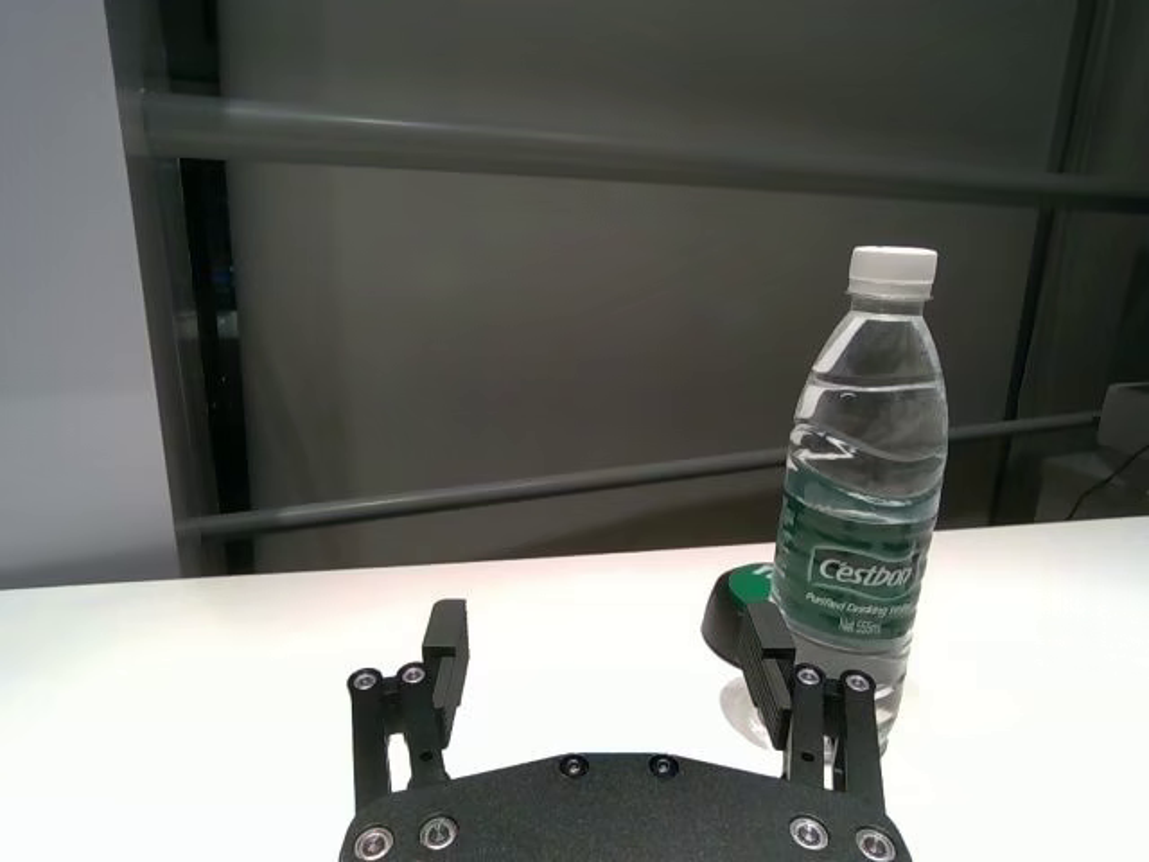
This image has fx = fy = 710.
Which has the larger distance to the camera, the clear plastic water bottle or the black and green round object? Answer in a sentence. Of the clear plastic water bottle and the black and green round object, the more distant from the viewpoint is the black and green round object.
